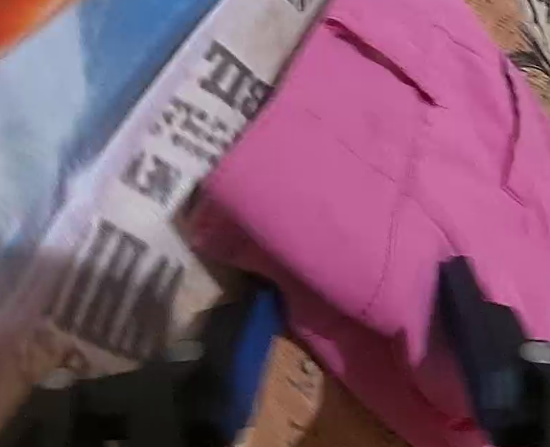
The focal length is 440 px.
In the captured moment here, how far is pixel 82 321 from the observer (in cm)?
9.9

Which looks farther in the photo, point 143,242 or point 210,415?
point 143,242

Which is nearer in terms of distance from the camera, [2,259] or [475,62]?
[2,259]

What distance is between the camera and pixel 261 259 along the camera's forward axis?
0.114m

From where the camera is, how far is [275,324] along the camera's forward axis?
0.111 metres

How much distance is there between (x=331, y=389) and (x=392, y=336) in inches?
1.30

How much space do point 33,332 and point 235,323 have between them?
2.01 inches

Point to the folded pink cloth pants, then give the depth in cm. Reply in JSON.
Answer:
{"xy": [419, 162], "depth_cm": 12.9}

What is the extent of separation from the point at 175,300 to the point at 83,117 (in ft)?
0.180

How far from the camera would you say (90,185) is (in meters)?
0.107

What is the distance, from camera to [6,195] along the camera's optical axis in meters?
0.099

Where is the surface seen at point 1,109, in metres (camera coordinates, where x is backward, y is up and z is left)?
(-0.105, 0.028, 0.080)

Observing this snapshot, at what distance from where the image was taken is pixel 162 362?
0.273 feet

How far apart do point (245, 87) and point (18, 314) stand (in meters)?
0.095

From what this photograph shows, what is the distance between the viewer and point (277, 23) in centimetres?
15.2

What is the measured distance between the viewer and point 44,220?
0.331 ft

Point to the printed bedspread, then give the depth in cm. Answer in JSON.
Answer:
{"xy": [2, 69], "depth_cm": 10.9}

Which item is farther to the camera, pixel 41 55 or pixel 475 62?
pixel 475 62

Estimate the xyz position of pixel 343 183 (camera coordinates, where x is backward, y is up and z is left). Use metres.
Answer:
(-0.113, 0.011, -0.018)
